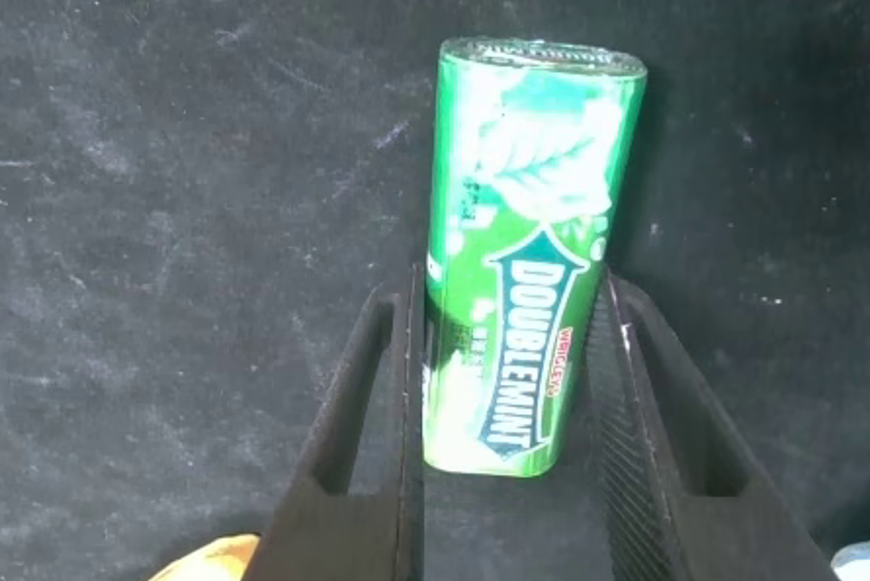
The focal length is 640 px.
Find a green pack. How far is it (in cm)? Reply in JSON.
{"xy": [536, 110], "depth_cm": 9.3}
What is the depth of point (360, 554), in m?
0.07
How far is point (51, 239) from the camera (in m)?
0.12
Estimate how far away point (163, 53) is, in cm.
10.3
